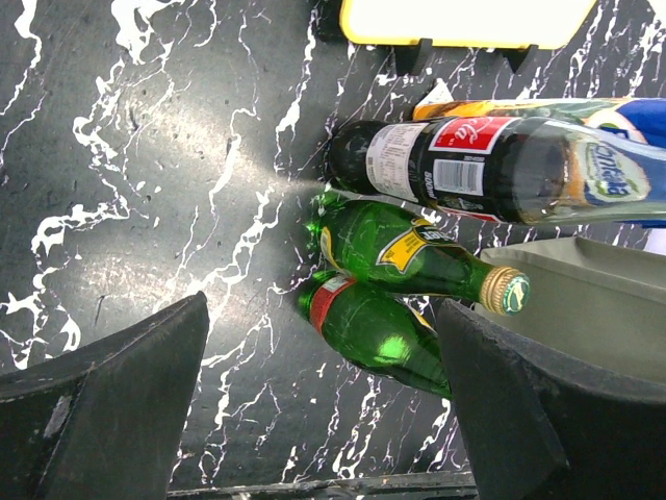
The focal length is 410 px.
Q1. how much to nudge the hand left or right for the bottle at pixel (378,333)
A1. right: 1.6 in

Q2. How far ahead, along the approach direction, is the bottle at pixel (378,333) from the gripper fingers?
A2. 2.6 in

